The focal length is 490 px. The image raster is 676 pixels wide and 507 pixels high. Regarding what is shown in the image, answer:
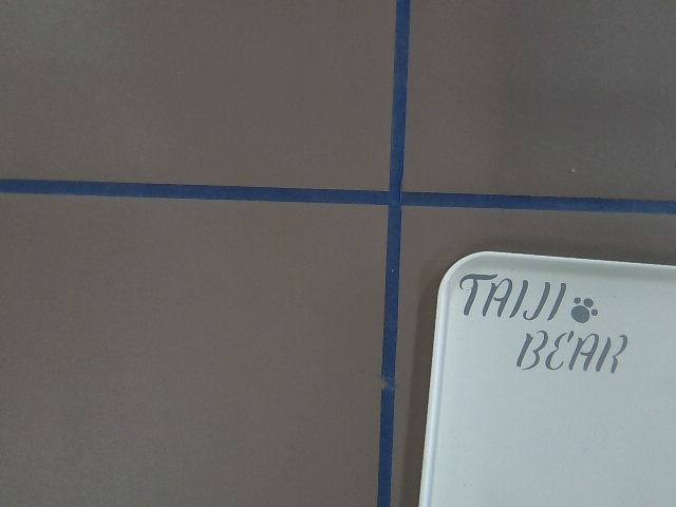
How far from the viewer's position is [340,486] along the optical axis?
367 mm

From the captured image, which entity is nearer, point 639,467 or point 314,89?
point 314,89

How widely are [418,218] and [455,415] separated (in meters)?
0.148

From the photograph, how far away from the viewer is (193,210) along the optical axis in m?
0.351

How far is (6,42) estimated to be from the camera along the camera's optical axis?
339 millimetres

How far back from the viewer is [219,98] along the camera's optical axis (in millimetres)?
345

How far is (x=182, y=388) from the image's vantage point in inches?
14.15

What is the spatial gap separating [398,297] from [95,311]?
219 millimetres

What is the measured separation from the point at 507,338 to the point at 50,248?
336 millimetres

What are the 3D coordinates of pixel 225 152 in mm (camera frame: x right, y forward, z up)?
(-80, 348, 73)

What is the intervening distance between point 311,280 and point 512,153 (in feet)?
0.562

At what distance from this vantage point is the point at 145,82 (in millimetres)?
343

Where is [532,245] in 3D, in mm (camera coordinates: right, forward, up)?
(142, 358, 8)

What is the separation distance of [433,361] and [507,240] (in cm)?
10.3

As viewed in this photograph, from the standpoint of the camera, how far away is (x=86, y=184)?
347mm

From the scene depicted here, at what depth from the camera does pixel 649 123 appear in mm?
354

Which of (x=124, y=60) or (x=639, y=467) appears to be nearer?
(x=124, y=60)

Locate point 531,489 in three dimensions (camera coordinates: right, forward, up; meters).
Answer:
(0.145, 0.367, -0.175)

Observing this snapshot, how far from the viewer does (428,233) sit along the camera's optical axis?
356 millimetres

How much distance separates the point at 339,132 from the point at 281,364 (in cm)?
17.3
